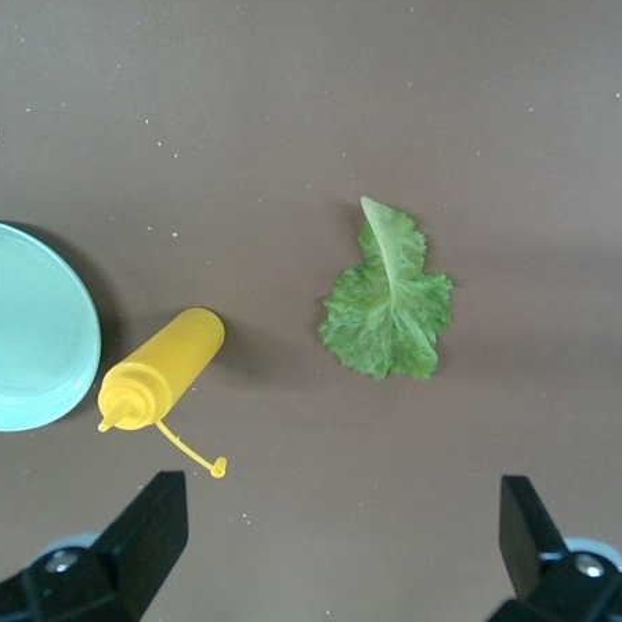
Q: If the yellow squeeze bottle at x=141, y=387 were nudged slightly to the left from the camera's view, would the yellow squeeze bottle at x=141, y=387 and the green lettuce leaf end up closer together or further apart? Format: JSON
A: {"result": "further apart"}
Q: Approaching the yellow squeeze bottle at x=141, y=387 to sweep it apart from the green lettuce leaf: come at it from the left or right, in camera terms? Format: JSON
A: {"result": "right"}
